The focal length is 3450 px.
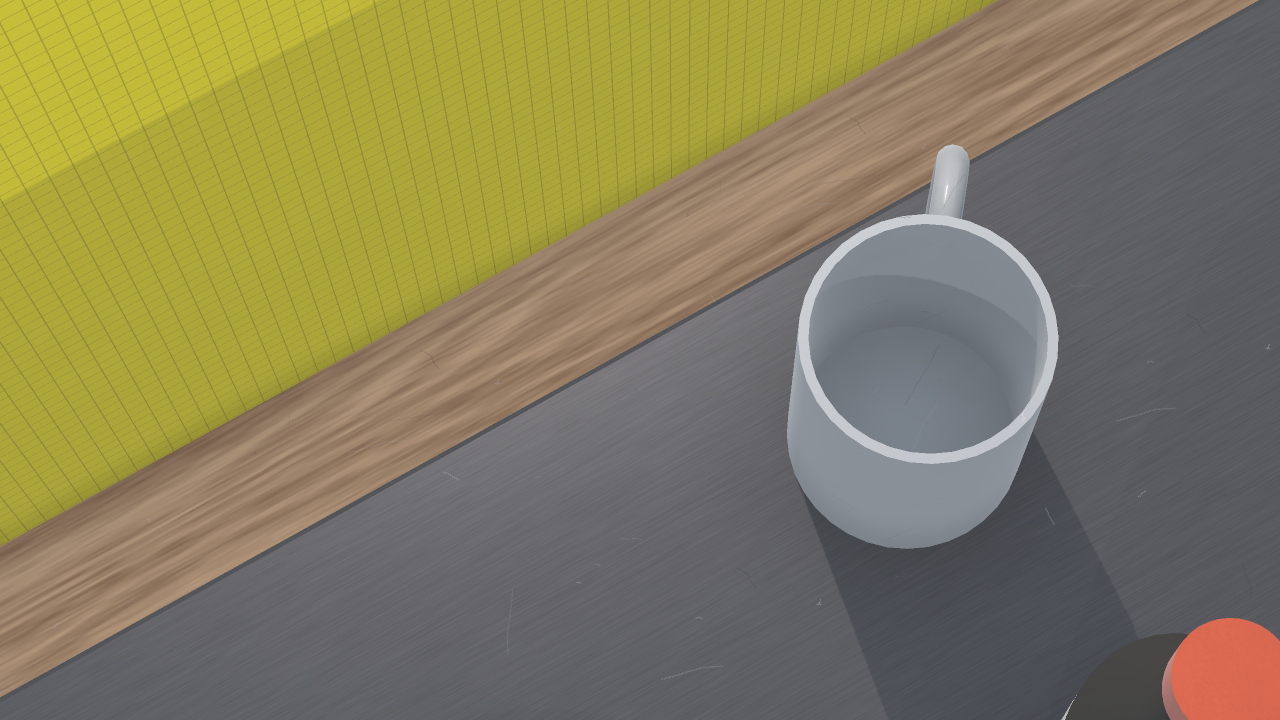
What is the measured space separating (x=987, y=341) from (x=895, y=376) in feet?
0.113

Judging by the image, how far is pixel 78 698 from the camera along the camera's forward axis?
42.31 inches

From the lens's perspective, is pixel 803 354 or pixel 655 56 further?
pixel 655 56

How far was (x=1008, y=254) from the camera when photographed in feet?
3.271

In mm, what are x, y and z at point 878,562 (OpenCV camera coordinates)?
(75, 64, 1084)

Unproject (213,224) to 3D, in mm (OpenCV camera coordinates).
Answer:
(-200, -64, 1620)

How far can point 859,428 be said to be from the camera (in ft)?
3.581

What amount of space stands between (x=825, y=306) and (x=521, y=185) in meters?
0.790

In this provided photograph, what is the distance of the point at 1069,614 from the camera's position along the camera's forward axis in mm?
1078

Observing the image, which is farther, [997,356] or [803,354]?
[997,356]

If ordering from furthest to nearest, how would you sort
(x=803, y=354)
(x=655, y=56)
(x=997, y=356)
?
(x=655, y=56) → (x=997, y=356) → (x=803, y=354)

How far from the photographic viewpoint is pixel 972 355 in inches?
43.21

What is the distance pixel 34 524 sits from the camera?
1.879 metres

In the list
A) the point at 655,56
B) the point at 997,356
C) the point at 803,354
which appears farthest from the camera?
the point at 655,56

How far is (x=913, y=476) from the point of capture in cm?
99.6

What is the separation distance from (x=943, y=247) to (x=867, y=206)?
913 millimetres

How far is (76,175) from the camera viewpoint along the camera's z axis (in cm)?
148.2

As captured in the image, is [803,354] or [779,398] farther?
[779,398]

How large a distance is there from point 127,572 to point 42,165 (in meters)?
0.468

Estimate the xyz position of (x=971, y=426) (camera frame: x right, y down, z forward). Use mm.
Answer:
(105, 21, 1091)

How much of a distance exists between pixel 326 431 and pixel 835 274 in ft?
3.020

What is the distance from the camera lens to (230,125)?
4.998 ft

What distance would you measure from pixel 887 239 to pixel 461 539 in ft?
0.579
